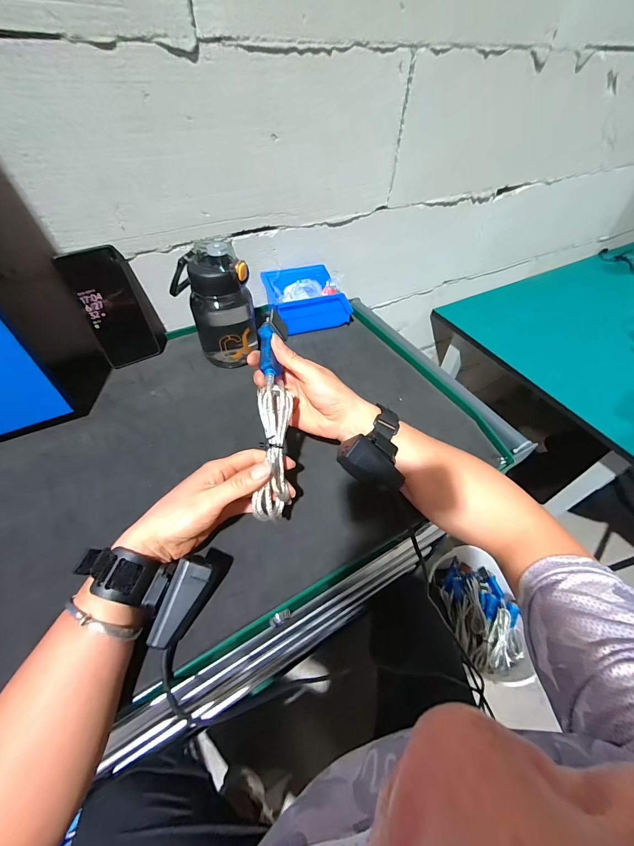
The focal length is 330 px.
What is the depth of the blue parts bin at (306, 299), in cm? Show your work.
Edges: (270, 307), (343, 293)
Actual size parallel to the image plane ≈ 13.0 cm
Size in the image = √((343 - 270)² + (307 - 293)²) = 74 px
Depth = focal length · actual size / size in the image = 330 · 13.0 / 74 = 58.0 cm
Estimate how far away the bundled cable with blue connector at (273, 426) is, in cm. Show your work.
Edges: (275, 310), (270, 520)
Actual size parallel to the image plane ≈ 21.8 cm
Size in the image = √((275 - 270)² + (520 - 310)²) = 210 px
Depth = focal length · actual size / size in the image = 330 · 21.8 / 210 = 34.3 cm
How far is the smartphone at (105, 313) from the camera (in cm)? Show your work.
Edges: (84, 249), (144, 359)
Actual size parallel to the image plane ≈ 18.1 cm
Size in the image = √((144 - 84)² + (359 - 249)²) = 125 px
Depth = focal length · actual size / size in the image = 330 · 18.1 / 125 = 47.8 cm
